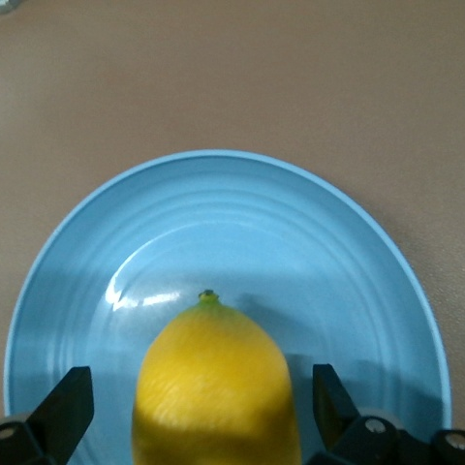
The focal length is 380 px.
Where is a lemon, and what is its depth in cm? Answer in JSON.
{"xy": [211, 383], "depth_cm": 12.0}
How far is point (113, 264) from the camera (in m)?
0.198
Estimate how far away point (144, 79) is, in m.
0.221
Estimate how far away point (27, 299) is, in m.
0.193
